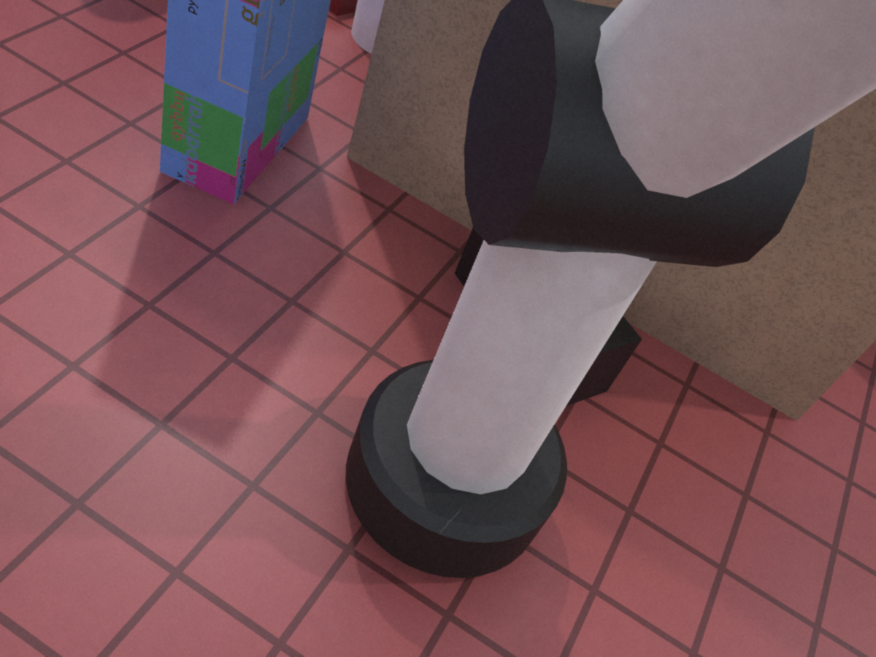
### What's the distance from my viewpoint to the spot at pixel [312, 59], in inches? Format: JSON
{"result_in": 17.3}

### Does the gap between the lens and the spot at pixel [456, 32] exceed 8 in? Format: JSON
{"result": true}

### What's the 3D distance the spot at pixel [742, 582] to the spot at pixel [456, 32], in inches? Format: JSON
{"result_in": 10.3}

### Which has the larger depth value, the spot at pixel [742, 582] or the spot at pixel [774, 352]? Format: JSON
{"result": "spot at pixel [774, 352]"}

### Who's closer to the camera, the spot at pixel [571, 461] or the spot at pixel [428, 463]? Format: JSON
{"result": "spot at pixel [428, 463]"}

